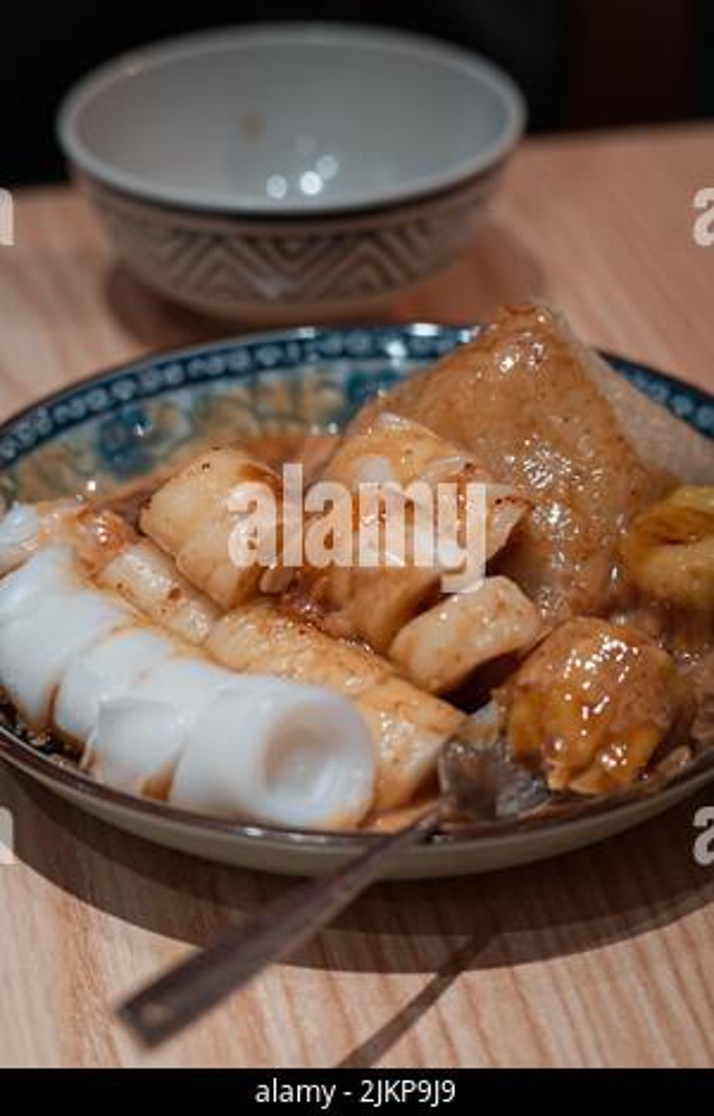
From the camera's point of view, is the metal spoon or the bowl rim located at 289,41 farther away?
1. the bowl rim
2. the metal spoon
1.
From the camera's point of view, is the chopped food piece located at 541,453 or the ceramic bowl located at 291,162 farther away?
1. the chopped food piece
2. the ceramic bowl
2.
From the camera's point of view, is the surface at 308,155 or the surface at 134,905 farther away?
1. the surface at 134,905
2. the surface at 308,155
2.
